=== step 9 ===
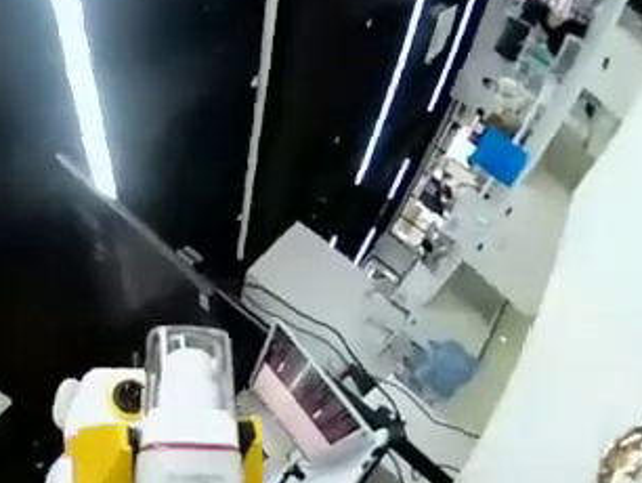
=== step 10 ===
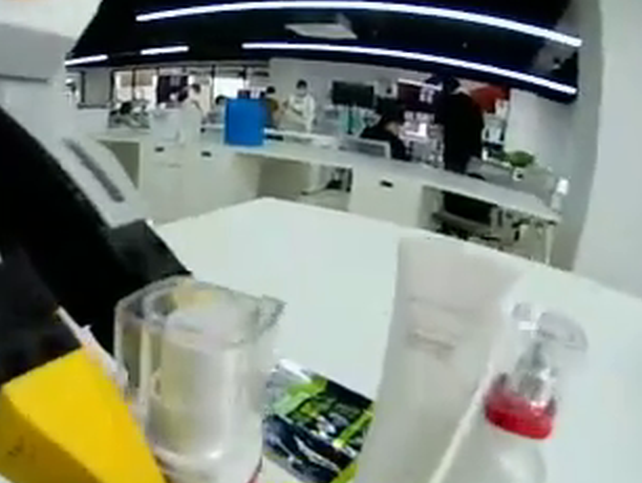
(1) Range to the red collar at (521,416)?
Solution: Somewhere near 0.18 meters.
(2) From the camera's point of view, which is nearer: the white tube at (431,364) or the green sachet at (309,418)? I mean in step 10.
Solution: I'd say the white tube.
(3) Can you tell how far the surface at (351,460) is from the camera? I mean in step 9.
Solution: Estimated at 0.65 meters.
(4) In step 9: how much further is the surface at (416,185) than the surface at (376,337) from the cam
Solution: Around 1.41 meters, I think.
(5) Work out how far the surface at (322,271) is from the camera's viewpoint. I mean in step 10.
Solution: Close to 0.69 meters.
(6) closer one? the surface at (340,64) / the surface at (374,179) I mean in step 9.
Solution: The surface at (340,64) is in front.
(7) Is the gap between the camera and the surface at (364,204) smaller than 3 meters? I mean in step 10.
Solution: yes
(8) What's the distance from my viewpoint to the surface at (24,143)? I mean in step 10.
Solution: Close to 0.10 meters.
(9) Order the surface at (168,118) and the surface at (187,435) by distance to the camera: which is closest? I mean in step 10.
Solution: The surface at (187,435) is closer.
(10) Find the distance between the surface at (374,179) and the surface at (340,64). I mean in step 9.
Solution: My estimate is 2.37 meters.
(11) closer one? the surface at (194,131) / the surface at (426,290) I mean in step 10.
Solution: Should be the surface at (426,290).
